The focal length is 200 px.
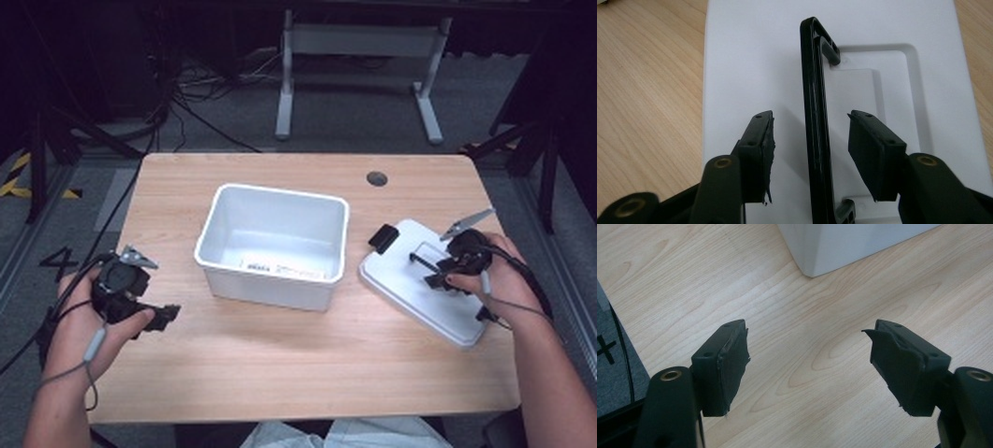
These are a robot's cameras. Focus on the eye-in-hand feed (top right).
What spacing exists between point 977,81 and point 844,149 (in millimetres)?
128

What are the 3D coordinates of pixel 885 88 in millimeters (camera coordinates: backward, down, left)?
(-141, -16, -64)

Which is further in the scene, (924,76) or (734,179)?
(924,76)

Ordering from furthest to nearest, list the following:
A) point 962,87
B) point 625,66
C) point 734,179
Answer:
1. point 625,66
2. point 962,87
3. point 734,179

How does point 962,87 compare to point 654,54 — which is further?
point 654,54

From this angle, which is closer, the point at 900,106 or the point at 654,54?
the point at 900,106

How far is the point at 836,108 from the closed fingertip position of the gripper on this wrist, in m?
0.023

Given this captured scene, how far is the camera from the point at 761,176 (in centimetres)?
7.1

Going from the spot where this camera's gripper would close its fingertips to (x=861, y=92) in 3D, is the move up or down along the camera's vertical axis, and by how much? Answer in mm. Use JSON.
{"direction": "up", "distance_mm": 19}

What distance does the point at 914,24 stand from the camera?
5.66 inches

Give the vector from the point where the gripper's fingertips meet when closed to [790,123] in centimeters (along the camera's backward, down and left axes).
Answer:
(-1.9, 0.1, 1.1)

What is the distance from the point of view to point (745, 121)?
12.4 cm

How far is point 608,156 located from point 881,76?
8.12 inches

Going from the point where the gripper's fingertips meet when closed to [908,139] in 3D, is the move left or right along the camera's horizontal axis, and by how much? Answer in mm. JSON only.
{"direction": "right", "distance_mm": 60}

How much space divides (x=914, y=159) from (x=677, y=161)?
0.152 metres

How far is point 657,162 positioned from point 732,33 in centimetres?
11.0

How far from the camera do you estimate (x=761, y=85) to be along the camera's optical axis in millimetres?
140

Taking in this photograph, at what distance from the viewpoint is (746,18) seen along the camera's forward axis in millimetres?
148

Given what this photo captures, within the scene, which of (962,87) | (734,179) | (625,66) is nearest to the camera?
(734,179)

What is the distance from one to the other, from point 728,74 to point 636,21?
0.100 metres

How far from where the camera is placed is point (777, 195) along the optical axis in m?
0.122

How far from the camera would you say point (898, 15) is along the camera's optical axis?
145mm

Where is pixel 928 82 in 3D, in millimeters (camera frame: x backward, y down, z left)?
(-137, -20, -91)

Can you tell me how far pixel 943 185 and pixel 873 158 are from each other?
0.076 feet

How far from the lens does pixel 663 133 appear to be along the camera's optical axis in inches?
5.97

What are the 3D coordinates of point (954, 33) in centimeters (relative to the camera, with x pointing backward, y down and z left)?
(-14.2, -5.5, -11.3)

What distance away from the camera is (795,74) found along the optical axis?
0.141 meters
